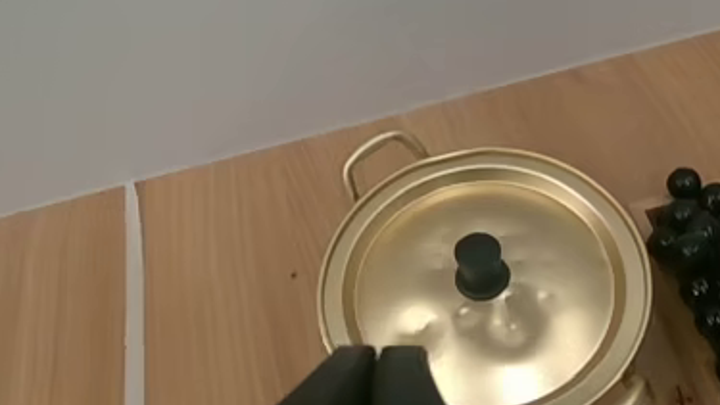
Query: The small black knob at pixel [480, 262]: how wide in centimeters? Just the number.
Result: 2.5
